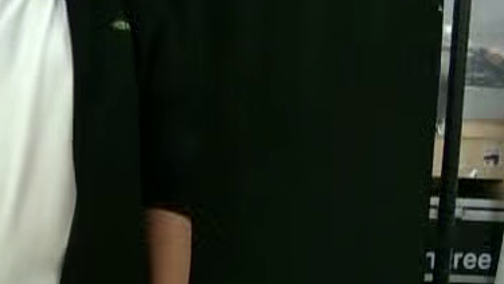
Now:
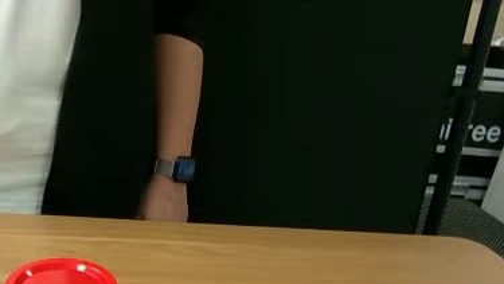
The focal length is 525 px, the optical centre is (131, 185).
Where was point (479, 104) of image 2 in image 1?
[462, 232]
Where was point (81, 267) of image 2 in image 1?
out of view
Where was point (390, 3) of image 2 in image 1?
[357, 167]
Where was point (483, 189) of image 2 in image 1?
out of view
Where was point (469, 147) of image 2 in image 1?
[462, 275]
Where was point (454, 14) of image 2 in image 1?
[417, 173]
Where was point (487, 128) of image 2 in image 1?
[477, 255]
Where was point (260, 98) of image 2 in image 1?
[246, 258]
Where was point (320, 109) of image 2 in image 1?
[304, 265]
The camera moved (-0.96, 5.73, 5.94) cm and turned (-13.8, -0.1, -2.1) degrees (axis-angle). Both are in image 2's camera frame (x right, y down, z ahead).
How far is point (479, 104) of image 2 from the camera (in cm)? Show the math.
In image 1: (462, 232)
Lens distortion: too large to triangulate
Depth: about 213.1 cm
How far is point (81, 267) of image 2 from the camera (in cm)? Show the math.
In image 1: out of view, so can't triangulate
Depth: about 30.5 cm
